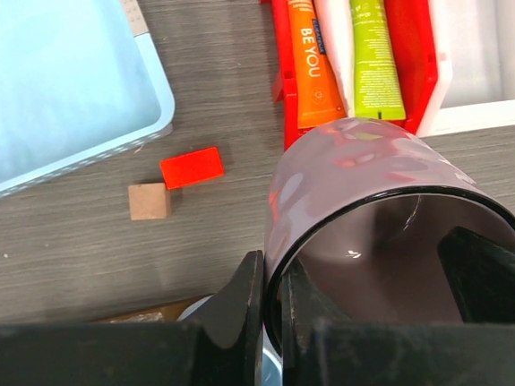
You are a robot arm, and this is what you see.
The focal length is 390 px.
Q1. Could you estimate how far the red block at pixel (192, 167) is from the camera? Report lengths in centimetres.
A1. 33.3 centimetres

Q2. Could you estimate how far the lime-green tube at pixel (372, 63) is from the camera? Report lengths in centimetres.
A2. 32.4 centimetres

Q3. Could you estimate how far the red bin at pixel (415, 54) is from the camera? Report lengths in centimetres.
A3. 31.1 centimetres

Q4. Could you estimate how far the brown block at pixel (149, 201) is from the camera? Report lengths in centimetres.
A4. 32.7 centimetres

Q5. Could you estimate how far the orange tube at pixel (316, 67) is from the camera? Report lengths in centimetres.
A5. 31.8 centimetres

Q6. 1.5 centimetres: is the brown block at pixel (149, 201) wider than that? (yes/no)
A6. yes

